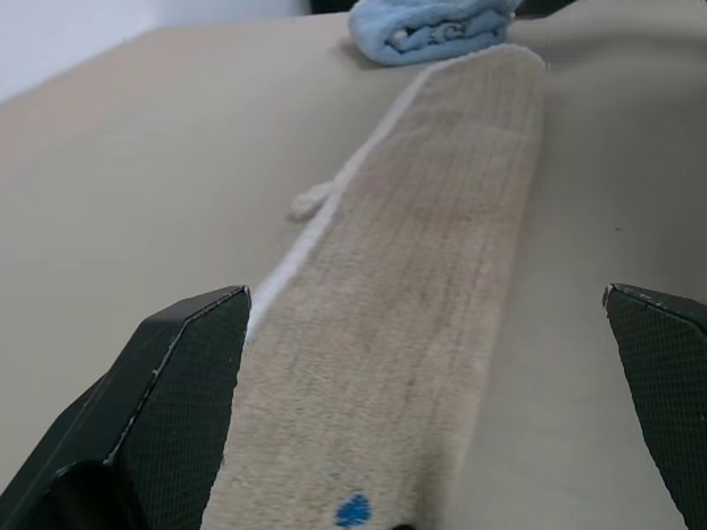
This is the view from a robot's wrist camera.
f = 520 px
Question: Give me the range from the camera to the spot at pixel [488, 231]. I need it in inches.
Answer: 10.0 in

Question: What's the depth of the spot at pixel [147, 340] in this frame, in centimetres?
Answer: 7.3 cm

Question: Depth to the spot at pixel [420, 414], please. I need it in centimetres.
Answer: 17.6 cm

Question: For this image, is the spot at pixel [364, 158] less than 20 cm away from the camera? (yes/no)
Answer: no

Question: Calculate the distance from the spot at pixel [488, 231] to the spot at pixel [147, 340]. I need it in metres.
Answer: 0.205 m

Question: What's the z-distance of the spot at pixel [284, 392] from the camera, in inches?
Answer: 7.6 in

